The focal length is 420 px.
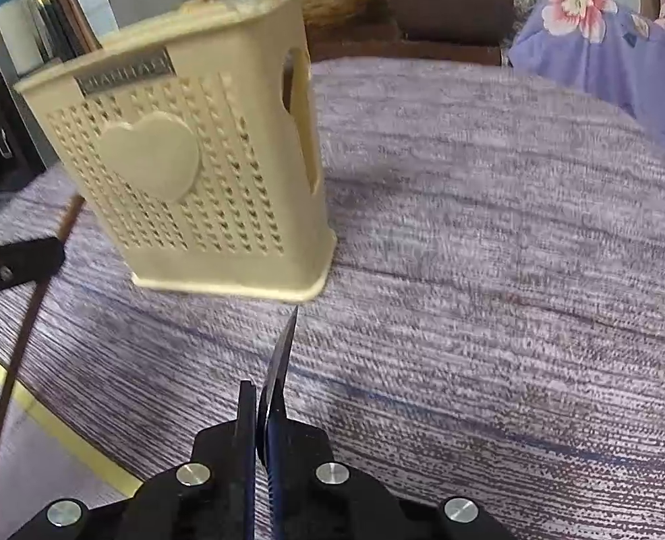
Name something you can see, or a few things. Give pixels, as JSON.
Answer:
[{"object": "metal spoon", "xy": [282, 358]}]

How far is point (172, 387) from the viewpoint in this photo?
0.197 meters

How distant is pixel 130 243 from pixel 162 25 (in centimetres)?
13.2

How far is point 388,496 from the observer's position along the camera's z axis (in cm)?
7.2

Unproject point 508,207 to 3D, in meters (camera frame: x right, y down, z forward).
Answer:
(0.123, -0.043, 0.268)

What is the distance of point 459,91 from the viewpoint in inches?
16.35

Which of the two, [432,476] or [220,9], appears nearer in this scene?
[432,476]

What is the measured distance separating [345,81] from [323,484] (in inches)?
19.08

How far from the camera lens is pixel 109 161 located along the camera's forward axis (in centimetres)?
17.8

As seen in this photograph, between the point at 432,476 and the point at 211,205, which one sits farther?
the point at 211,205

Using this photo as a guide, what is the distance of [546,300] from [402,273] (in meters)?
0.086

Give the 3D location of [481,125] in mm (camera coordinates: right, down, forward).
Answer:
(143, -133, 354)

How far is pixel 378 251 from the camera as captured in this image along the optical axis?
254 mm

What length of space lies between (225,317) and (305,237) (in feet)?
0.218

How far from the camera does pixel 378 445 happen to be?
167 millimetres

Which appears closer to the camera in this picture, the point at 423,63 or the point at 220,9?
the point at 220,9

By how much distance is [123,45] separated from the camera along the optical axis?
0.132 meters

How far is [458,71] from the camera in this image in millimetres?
462
